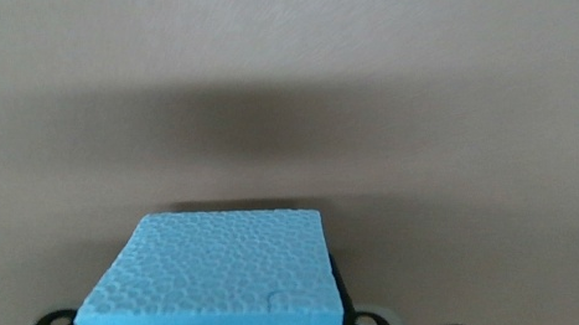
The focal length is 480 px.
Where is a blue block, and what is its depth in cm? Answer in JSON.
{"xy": [222, 299], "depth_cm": 11.4}
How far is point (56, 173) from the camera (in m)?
0.180
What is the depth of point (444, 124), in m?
0.173
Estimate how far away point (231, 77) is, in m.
0.174
